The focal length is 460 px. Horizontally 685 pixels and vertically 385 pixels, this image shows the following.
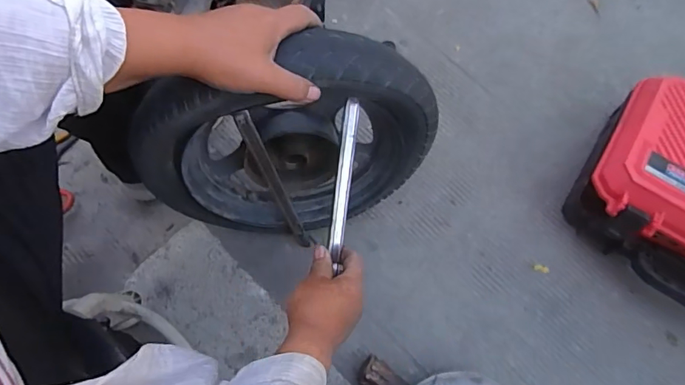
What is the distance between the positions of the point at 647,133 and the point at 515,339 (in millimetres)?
334

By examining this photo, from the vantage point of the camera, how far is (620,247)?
2.099ft

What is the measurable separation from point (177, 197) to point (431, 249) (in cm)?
37.8

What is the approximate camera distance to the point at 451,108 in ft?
2.555

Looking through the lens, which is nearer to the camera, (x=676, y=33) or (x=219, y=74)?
(x=219, y=74)

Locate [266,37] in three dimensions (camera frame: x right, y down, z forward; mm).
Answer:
(-62, -127, 378)

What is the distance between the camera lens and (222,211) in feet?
2.043

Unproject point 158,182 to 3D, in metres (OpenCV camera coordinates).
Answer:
(-0.211, -0.011, 0.530)

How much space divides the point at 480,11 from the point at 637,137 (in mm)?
361

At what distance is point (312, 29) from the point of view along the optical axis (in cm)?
42.5

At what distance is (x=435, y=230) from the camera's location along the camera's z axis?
0.721m

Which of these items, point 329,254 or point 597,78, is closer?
point 329,254

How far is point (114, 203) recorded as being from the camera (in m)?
0.729

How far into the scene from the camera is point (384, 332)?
0.679 metres

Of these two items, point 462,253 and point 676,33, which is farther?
point 676,33

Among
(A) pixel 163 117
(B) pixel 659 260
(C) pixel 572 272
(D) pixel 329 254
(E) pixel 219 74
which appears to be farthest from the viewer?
(C) pixel 572 272

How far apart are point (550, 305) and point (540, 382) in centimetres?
10.8

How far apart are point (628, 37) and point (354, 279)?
2.344ft

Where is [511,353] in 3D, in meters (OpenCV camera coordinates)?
(0.243, 0.231, 0.667)

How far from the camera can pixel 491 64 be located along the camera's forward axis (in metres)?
0.797

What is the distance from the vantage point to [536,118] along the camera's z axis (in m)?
0.763

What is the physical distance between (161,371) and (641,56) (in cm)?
88.0

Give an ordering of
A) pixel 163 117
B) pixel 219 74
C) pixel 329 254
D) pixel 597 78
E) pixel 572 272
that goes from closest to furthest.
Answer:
pixel 219 74, pixel 163 117, pixel 329 254, pixel 572 272, pixel 597 78
